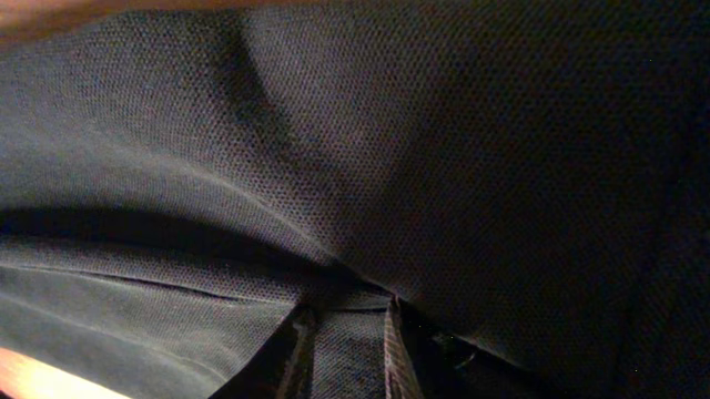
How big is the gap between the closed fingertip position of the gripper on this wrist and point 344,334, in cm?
0.3

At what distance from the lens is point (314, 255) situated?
9.3 cm

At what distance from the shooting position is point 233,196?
93 mm

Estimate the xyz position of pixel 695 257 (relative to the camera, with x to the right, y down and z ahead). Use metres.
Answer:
(0.060, 0.011, 0.063)

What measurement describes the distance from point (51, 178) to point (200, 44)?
81mm

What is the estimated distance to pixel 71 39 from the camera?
8.7cm

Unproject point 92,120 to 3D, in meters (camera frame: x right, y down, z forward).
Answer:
(-0.067, -0.020, 0.093)

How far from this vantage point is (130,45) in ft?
0.26

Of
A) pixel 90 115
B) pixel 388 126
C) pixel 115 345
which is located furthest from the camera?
pixel 115 345

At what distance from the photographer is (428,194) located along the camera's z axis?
0.07 meters

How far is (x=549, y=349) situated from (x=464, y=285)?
0.02m

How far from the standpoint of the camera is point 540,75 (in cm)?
5.9

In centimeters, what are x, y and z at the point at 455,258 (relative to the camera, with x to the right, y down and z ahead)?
(2.2, 1.3, 7.7)

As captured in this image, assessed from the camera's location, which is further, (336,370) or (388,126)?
(336,370)

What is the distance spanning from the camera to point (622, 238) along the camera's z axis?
0.218 feet

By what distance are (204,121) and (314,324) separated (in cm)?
5.7

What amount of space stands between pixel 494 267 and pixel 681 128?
39mm

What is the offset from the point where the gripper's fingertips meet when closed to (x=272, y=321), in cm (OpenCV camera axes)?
(-2.3, 0.1, 0.8)

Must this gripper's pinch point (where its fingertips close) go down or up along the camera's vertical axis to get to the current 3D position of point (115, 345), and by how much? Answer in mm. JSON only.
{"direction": "down", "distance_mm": 28}

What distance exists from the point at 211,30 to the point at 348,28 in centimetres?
3.0

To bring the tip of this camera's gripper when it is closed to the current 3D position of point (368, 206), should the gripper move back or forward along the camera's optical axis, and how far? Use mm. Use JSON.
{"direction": "back", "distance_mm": 17}

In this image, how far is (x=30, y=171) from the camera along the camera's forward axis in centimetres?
11.7

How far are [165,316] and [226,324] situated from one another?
2.4 centimetres

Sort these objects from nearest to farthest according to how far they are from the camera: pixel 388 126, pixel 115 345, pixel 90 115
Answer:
pixel 388 126, pixel 90 115, pixel 115 345

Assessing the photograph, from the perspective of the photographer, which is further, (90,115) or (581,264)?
(90,115)

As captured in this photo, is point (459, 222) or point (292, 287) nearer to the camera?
point (459, 222)

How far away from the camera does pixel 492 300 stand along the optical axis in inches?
3.04
